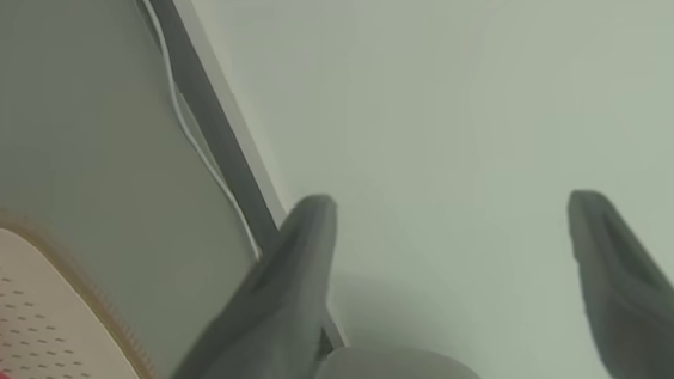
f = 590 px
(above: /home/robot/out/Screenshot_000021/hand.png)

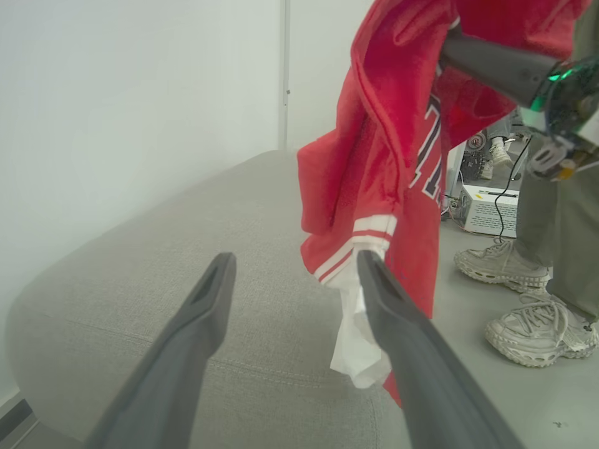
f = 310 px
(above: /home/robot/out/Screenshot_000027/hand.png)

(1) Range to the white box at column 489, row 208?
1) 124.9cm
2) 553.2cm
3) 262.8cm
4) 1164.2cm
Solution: 1
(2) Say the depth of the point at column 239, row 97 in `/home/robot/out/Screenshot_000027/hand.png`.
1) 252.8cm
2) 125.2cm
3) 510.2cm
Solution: 2
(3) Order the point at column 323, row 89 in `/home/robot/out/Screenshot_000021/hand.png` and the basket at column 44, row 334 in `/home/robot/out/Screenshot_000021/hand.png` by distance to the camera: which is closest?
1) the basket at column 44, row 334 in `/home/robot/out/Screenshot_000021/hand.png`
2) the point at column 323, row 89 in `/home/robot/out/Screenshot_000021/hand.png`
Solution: 1
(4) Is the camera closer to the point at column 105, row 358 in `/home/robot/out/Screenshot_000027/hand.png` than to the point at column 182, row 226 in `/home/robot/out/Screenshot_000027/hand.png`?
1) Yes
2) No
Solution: 1
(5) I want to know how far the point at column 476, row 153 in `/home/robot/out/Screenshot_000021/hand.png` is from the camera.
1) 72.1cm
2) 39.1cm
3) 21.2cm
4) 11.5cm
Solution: 1
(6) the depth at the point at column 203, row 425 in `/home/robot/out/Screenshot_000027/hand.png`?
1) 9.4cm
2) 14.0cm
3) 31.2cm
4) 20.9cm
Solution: 3
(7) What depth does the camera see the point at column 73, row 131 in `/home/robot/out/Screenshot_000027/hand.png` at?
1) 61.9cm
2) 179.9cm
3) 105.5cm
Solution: 1
